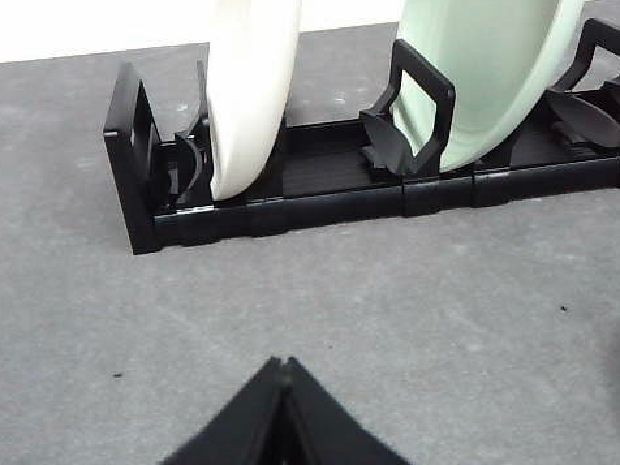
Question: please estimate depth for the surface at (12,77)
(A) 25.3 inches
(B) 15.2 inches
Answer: A

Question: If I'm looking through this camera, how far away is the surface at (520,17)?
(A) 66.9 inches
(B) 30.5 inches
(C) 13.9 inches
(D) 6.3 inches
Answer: C

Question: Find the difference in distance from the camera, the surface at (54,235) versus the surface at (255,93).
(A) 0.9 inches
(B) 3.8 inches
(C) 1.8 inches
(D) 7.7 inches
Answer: B

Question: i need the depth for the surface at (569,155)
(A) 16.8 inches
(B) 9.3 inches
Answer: A

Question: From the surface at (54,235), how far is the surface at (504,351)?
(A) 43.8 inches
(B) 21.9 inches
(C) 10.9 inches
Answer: C

